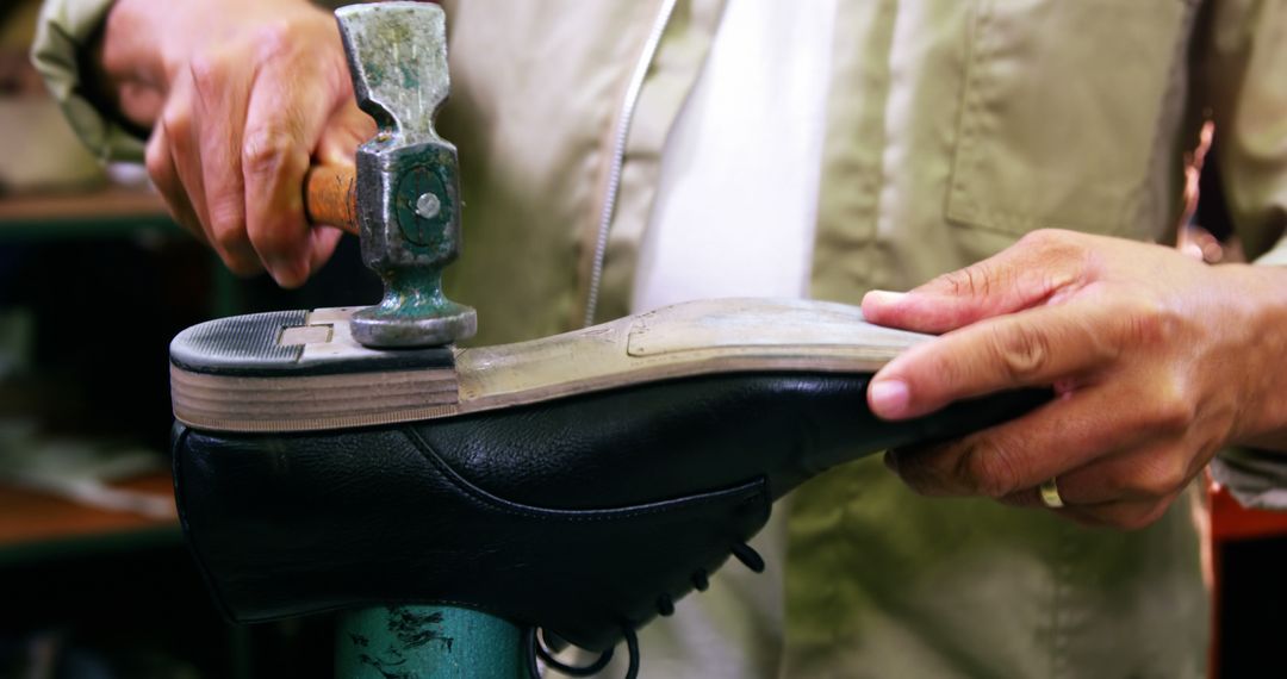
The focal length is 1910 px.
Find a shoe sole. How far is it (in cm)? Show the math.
Pixel: (495, 375)
Edges: (171, 381), (921, 335)
Apparent size = sqrt((921 - 171)^2 + (381 - 335)^2) = 751 px
True size: about 21.9 cm
Depth = focal length * true size / apparent size = 1910 * 21.9 / 751 = 55.7 cm
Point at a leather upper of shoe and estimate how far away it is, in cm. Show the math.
Pixel: (518, 454)
Edges: (178, 493), (1046, 397)
Apparent size = sqrt((1046 - 178)^2 + (493 - 397)^2) = 873 px
True size: about 25.6 cm
Depth = focal length * true size / apparent size = 1910 * 25.6 / 873 = 56.0 cm
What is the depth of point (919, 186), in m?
0.708
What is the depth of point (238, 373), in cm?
53.6
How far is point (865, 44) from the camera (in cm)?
70.7
